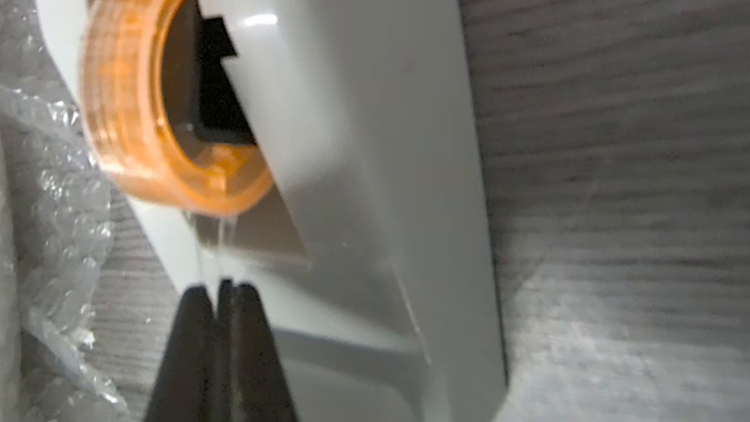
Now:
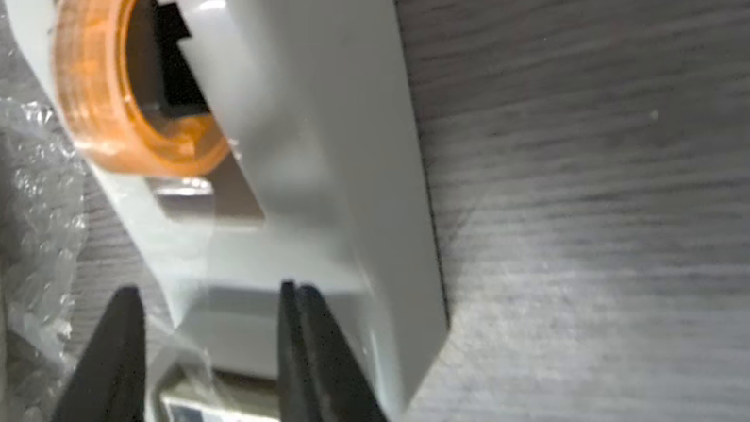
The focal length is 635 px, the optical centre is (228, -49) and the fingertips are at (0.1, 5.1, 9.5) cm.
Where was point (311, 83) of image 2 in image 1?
[367, 111]
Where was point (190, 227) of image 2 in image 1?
[223, 255]
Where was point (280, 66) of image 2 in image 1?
[333, 91]
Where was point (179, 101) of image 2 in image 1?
[216, 125]
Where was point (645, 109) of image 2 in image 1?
out of view
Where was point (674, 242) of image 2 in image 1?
out of view
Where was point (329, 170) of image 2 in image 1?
[382, 207]
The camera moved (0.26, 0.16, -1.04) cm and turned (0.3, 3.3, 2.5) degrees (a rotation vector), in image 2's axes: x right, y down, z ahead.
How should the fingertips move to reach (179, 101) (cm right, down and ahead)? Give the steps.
Match in image 1: (216, 125)
Lens distortion: small
Corrected for the turn = (216, 125) rotated by (-0.3, -3.3, -2.5) degrees = (187, 130)
Parallax in y = 130 - 101 = 29 px
Pixels from centre = 130 - (-49) = 179 px
Depth = (focal length · move down - pixels from centre · move ahead) / parallax = (635 · 0.16 - 179 · (-1.04)) / 29 = (101.6 - (-186.16)) / 29 = 287.76 / 29 = 9.9 cm
Right of the camera = (x - centre x) · depth / focal length = (179 - 228) · 9.9 / 635 = -0.8 cm
Down from the camera = (y - centre y) · depth / focal length = (101 - (-49)) · 9.9 / 635 = 2.3 cm
Offset = (right, down, depth) - fingertips = (-0.8, 2.3, 9.9) - (0.1, 5.1, 9.5) = (-0.9, -2.8, 0.4) cm
Would closing now pinch that exact spot? no
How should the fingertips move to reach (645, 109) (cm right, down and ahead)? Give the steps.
Match in image 1: out of view, so can't triangulate
Depth ≈ 10.5 cm
Right of the camera ≈ 6.9 cm
Down from the camera ≈ 2.4 cm
Offset = (right, down, depth) - fingertips = (6.9, 2.4, 10.5) - (0.1, 5.1, 9.5) = (6.8, -2.7, 1.0) cm
Would closing now pinch that exact spot? no
